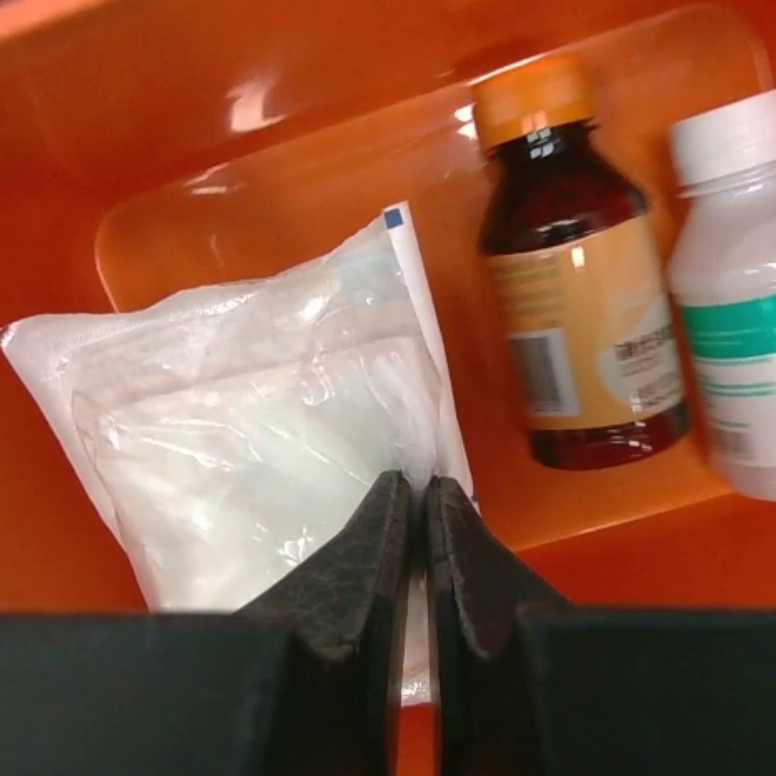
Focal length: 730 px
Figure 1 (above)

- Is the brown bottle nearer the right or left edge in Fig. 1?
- right
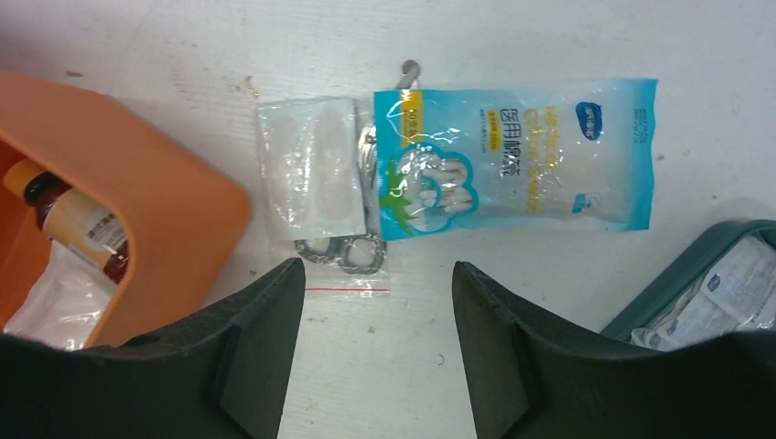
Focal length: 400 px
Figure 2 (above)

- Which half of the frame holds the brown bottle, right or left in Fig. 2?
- left
